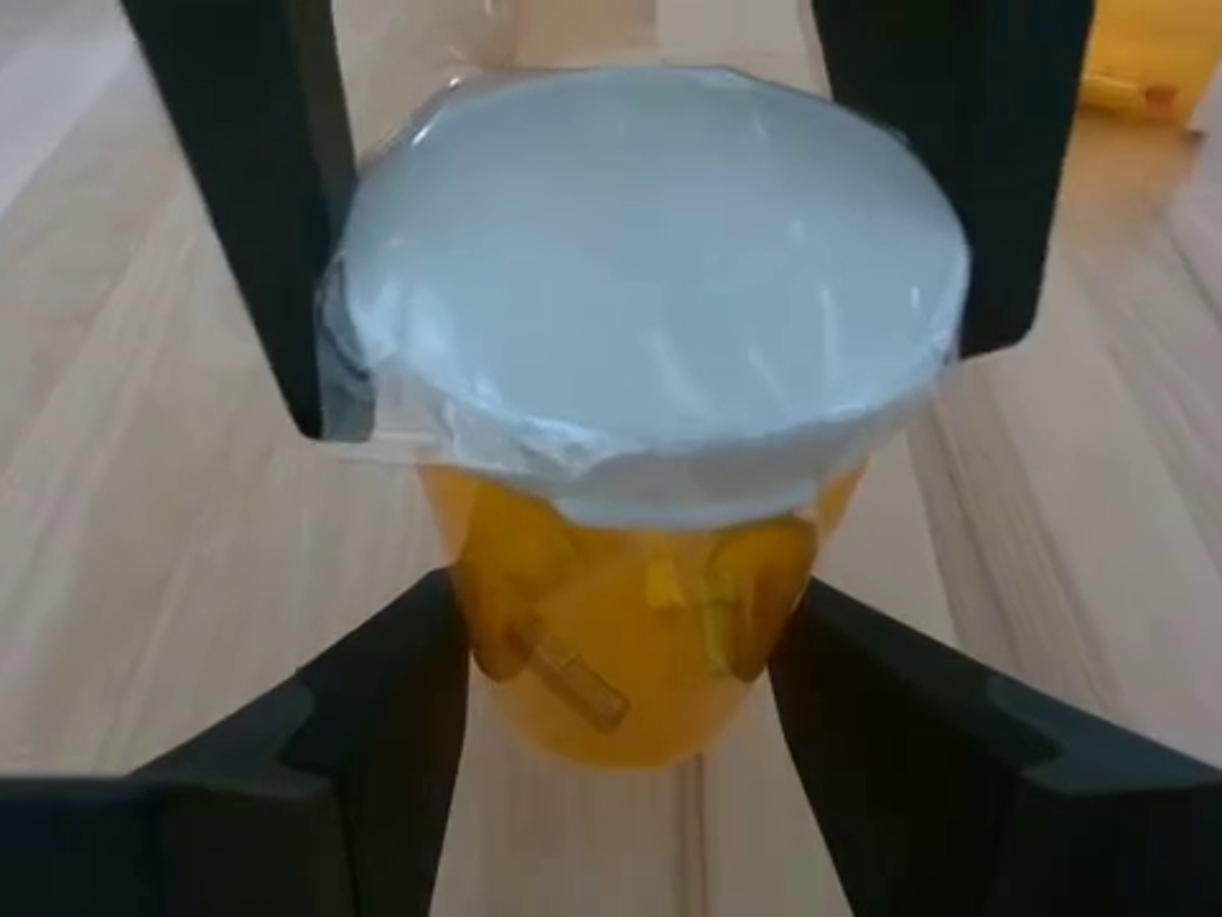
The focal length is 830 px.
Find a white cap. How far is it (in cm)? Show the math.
Location: (655, 271)
Edges: (332, 298), (963, 298)
Span in pixels = 963 - 332 = 631 px
Real span ~ 4.7 cm
Depth = focal length * real span / span in pixels = 830 * 4.7 / 631 = 6.2 cm
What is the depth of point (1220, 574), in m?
0.147
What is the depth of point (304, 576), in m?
0.157
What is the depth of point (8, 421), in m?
0.188
